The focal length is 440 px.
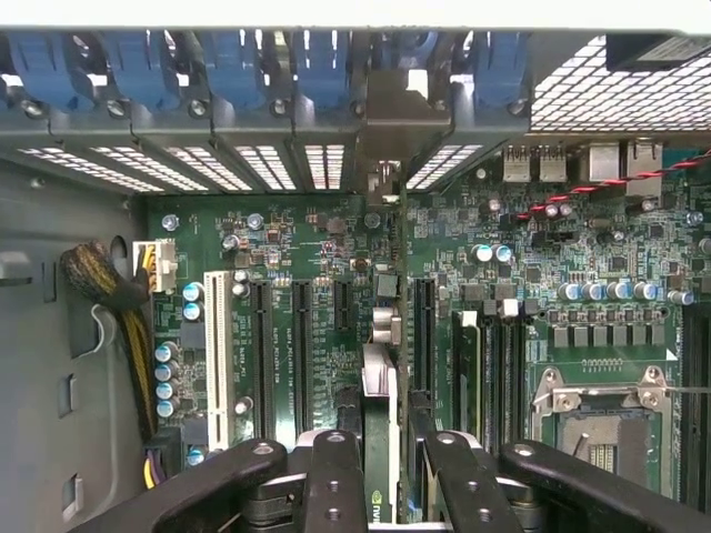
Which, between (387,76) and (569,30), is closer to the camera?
(569,30)

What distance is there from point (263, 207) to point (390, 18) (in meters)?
0.157

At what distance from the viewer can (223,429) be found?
0.207 m

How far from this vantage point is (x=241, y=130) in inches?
4.39

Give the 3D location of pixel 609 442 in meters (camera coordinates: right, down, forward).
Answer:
(0.134, 0.090, 0.228)

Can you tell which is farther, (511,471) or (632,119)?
(632,119)

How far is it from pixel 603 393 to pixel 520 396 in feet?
0.134

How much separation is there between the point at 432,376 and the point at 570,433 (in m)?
0.080

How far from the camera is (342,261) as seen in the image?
221 mm

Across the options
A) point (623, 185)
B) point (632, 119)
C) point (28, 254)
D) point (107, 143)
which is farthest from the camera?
point (623, 185)

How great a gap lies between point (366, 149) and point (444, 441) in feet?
0.268

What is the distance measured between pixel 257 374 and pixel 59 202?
0.115m

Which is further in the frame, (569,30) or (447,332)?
(447,332)

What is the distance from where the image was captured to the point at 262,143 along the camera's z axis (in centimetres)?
12.3

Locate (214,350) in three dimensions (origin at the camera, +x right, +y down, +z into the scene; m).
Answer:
(-0.066, 0.037, 0.208)

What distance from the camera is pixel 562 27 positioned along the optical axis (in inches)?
2.83

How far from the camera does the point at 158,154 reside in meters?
0.133

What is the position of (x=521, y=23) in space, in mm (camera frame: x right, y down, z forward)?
(28, -41, 71)

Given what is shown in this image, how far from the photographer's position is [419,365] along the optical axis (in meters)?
0.221

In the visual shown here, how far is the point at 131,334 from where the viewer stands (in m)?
0.198

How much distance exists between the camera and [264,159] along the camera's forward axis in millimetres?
142

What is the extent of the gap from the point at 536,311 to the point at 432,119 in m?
0.130

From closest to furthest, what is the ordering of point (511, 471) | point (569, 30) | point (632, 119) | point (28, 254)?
point (569, 30) < point (511, 471) < point (28, 254) < point (632, 119)
